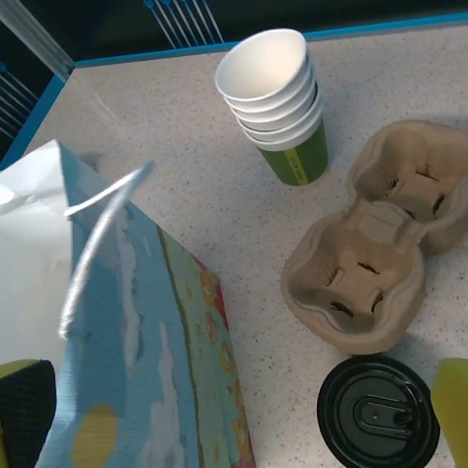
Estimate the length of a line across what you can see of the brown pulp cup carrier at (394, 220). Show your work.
Actual size ≈ 21.5 cm
Edges: (320, 336), (454, 128)
Size in the image = sqrt((454 - 320)^2 + (336 - 128)^2) = 247 px
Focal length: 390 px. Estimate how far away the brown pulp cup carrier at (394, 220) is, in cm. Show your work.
Distance = focal length * actual size / size in the image = 390 * 21.5 / 247 = 33.9 cm
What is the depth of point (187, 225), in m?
0.53
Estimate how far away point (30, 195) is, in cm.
28.2
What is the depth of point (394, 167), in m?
0.38
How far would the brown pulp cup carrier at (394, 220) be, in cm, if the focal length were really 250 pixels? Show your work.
Distance = focal length * actual size / size in the image = 250 * 21.5 / 247 = 21.8 cm
